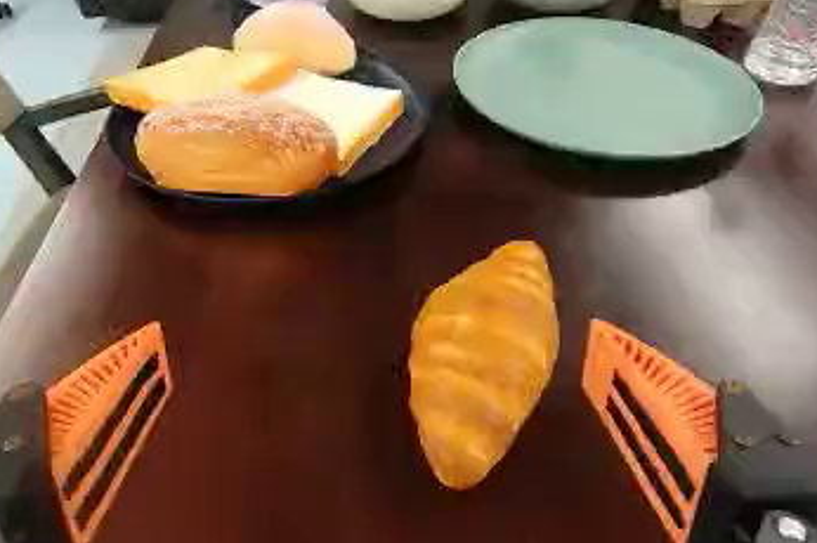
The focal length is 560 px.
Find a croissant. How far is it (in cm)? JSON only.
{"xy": [485, 367], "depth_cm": 24.1}
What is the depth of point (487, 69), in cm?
51.8
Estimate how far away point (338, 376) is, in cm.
28.2
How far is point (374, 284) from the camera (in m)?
0.330
